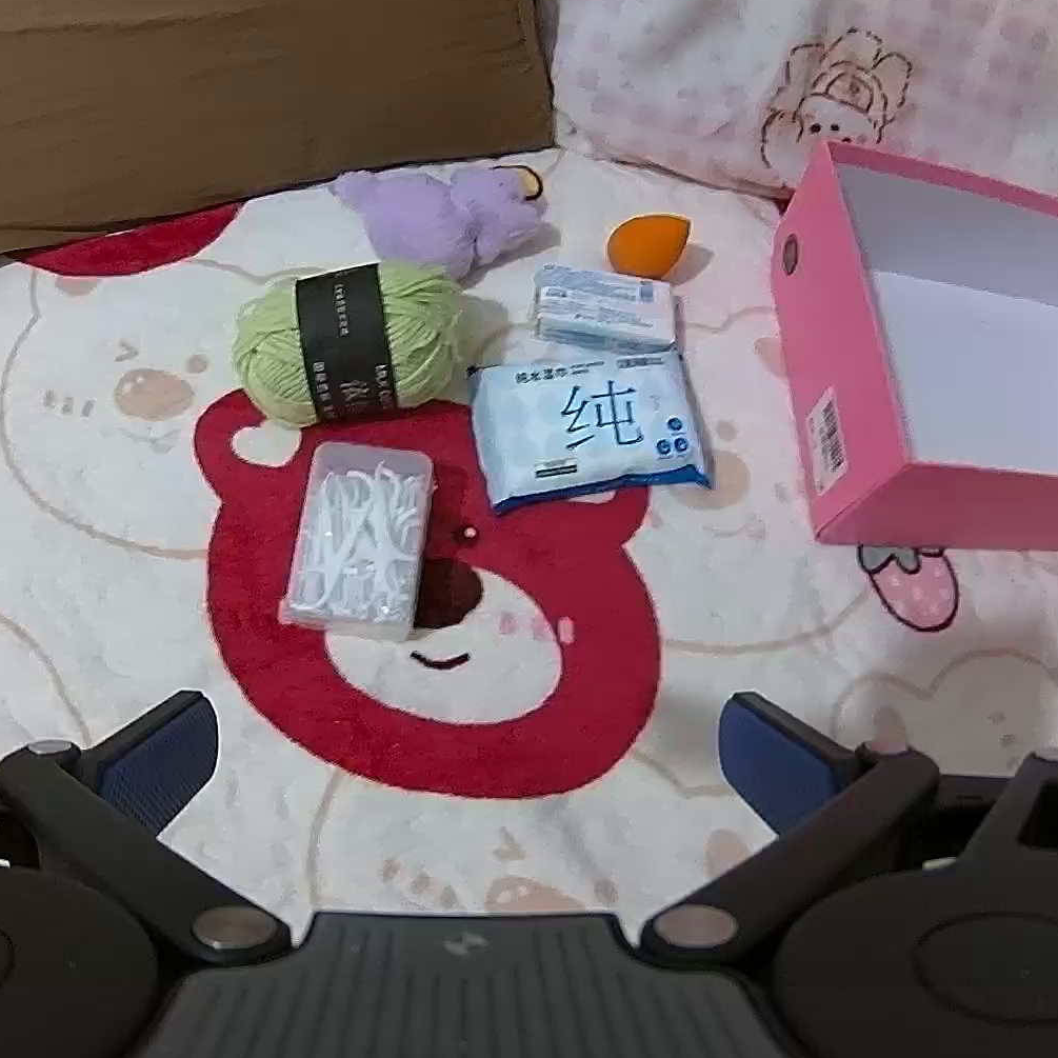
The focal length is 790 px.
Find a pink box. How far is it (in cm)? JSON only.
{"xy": [991, 358], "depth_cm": 46.0}
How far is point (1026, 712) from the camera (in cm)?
37.0
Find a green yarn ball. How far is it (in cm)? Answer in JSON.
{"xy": [418, 296], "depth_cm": 38.6}
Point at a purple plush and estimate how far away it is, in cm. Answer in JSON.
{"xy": [418, 220], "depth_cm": 43.5}
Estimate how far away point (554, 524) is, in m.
0.412
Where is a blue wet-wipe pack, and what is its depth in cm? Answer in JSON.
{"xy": [587, 424], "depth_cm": 41.4}
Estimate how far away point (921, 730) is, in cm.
36.7
